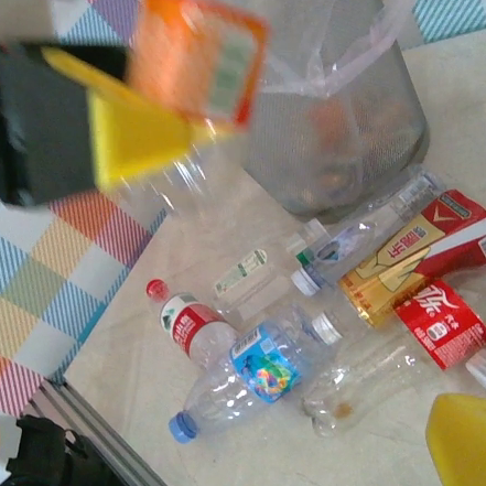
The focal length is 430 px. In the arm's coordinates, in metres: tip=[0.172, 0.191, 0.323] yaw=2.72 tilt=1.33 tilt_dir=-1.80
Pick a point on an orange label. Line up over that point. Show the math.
Orange label: pixel (200, 47)
Spot straight below the gripper: below the image
Offset right in the image ≈ 0.019 m
Offset up in the image ≈ 0.123 m
Image right, in the arm's axes = (cos(yaw), sin(yaw)) = (cos(2.72), sin(2.72)) = (-0.912, 0.409)
Image up, in the arm's axes = (-sin(yaw), cos(yaw)) = (-0.409, -0.912)
Move = offset right × image right + offset up × image up = 0.019 × (-0.912, 0.409) + 0.123 × (-0.409, -0.912) = (-0.068, -0.104) m
Goal = tip + move = (0.172, 0.191) + (-0.068, -0.104) = (0.104, 0.087) m
Distance to move = √((-0.068)² + (-0.104)²) = 0.124 m
Already lined up (within 0.02 m)? 0.124 ≥ 0.02, so no
